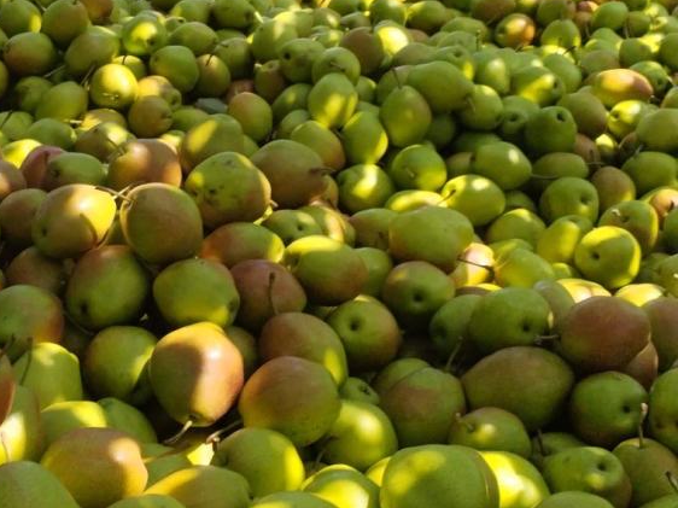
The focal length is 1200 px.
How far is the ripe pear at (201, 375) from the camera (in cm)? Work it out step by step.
Edges: (198, 323), (199, 427)
True size: about 7.6 cm
Size in pixels = sqrt((199 - 198)^2 + (427 - 323)^2) = 104 px
Distance from the camera = focal length * true size / size in pixels = 1200 * 7.6 / 104 = 87.7 cm
